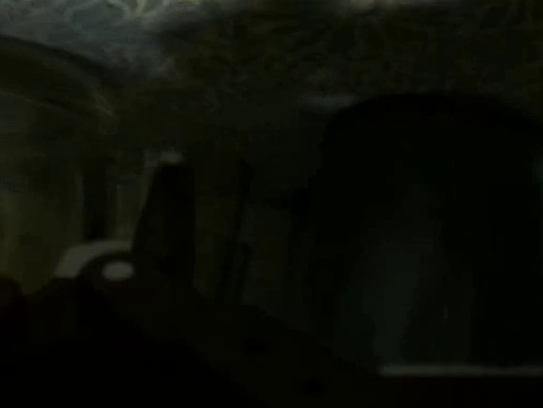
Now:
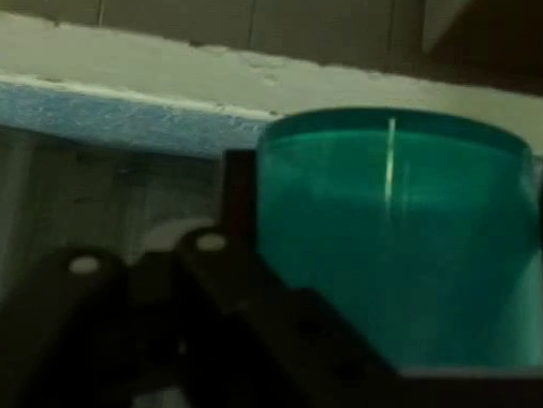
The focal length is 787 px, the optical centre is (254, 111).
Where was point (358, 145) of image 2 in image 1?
moved
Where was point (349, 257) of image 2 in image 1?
moved
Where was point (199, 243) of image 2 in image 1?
on the gripper
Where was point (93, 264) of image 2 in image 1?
on the gripper
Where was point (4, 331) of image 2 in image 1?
on the gripper
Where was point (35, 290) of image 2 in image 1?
on the gripper
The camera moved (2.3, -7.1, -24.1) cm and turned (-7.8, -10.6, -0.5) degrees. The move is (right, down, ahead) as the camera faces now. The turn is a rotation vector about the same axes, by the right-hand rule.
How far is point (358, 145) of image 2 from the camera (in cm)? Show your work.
Same point in image 1: it moved, so can't triangulate
Depth ≈ 15.6 cm
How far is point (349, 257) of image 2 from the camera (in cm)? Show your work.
Same point in image 1: it moved, so can't triangulate
Depth ≈ 14.9 cm
